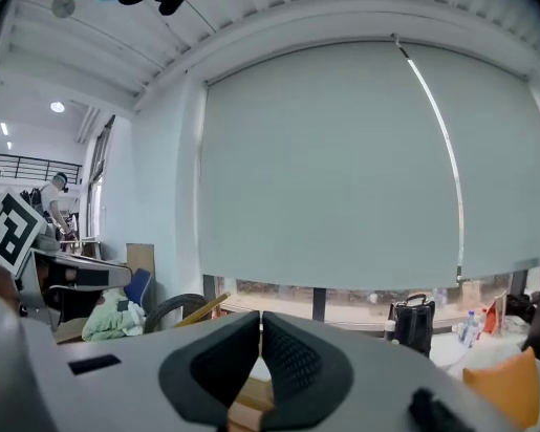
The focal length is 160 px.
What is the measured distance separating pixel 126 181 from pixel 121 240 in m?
0.713

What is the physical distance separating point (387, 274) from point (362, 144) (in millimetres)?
726

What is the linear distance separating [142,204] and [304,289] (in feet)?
5.369

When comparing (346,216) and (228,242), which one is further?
(228,242)

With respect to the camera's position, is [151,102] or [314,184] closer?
[314,184]

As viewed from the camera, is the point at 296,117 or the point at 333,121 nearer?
the point at 333,121

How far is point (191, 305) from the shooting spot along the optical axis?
2.902 feet

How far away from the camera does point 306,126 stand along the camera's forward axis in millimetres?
945

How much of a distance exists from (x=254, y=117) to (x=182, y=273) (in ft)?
4.184

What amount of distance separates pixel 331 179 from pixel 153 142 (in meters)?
1.613

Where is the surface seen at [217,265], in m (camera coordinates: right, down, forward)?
(-0.389, 0.366, 1.096)

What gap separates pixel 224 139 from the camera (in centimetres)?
117.6

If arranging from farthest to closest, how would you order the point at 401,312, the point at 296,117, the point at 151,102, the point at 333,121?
1. the point at 151,102
2. the point at 296,117
3. the point at 333,121
4. the point at 401,312

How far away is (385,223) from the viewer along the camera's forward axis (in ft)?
2.427

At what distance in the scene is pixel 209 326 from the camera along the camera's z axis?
74mm

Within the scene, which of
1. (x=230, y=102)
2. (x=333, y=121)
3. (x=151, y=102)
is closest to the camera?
(x=333, y=121)

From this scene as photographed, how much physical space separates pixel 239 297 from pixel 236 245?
0.612 metres

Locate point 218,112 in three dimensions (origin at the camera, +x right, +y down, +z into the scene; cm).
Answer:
(-43.4, -91.4, 124.1)

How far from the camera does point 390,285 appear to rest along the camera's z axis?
0.687 metres

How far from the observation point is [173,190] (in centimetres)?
106.1

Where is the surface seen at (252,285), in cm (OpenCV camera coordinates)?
(-15.3, 60.7, 128.8)

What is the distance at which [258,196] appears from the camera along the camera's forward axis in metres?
1.019

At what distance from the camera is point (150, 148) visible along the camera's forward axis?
1.288 metres
